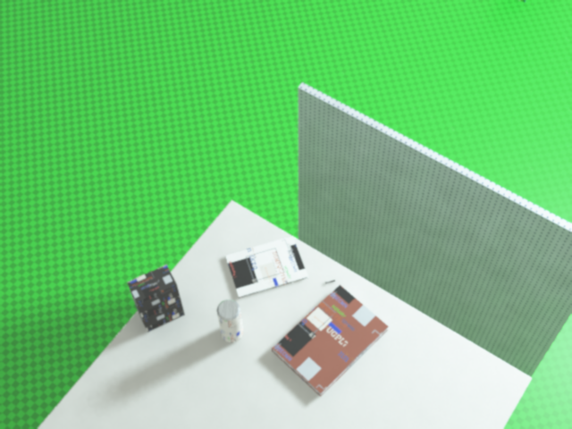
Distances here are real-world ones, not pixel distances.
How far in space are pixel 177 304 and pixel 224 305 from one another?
0.14 m

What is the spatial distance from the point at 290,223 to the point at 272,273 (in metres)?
1.08

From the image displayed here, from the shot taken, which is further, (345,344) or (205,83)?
(205,83)

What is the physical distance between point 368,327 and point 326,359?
130 mm

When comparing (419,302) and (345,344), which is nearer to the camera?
(345,344)

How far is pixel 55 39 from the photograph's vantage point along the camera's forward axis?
3.73 meters

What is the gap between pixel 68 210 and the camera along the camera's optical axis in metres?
3.28

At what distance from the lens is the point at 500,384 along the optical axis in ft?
6.60

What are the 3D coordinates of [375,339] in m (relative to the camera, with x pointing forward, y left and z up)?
(2.052, -0.212, -0.294)

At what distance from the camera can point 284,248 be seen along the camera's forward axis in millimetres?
2196

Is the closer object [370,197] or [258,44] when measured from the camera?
[370,197]

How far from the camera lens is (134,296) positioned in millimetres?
1957

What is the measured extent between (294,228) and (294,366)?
1.24m

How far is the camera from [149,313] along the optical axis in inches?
79.45

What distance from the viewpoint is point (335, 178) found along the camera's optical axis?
255.2cm

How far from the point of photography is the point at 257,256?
7.168 feet

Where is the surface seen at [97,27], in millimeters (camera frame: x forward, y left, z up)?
(3761, 812, 809)
